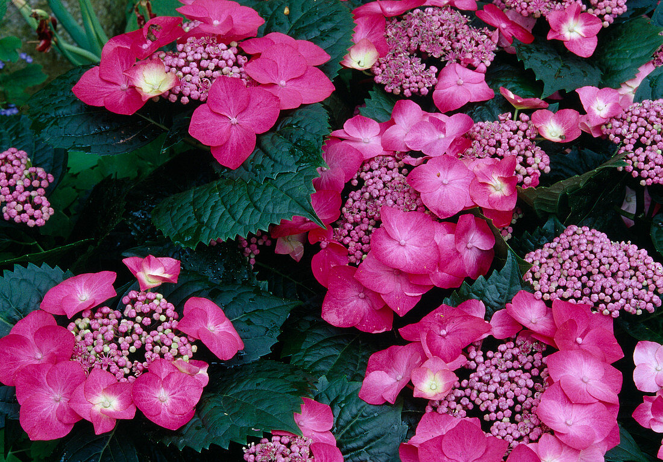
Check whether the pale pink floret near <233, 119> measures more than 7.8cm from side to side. no
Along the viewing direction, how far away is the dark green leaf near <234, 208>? roughly 40.7cm
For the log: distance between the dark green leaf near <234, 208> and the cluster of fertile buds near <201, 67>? roughly 8.5cm
